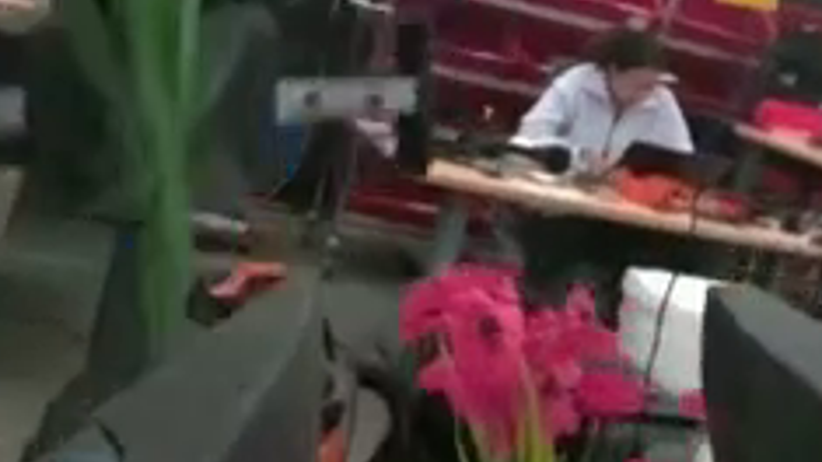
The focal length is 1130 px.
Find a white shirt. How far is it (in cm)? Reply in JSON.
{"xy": [575, 120], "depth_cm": 365.6}
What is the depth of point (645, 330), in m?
2.870
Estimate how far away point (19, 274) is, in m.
3.269
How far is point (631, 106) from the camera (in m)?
3.633
